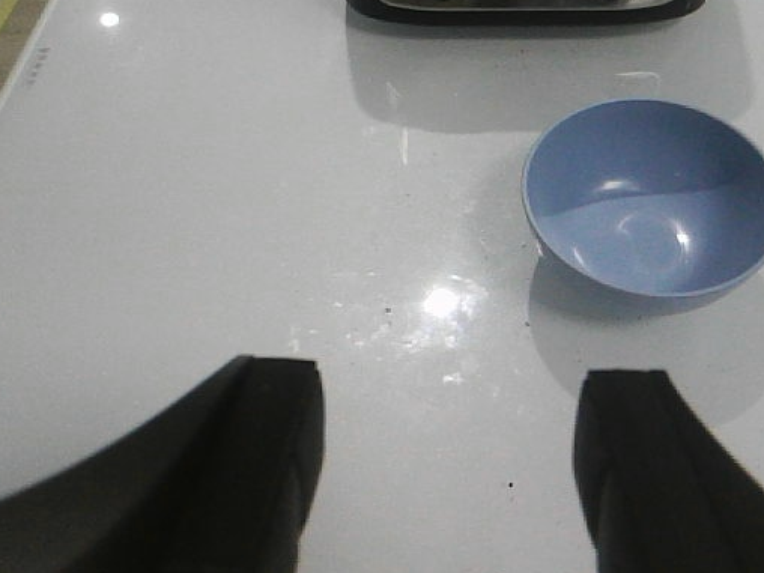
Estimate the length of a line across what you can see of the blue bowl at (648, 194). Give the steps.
Real span ≈ 13.4 cm
Edge pixels: (544, 135), (763, 264)
Span in pixels = √((763 - 544)² + (264 - 135)²) = 254 px
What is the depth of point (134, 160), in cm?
48.3
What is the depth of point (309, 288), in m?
0.422
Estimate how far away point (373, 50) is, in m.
0.538
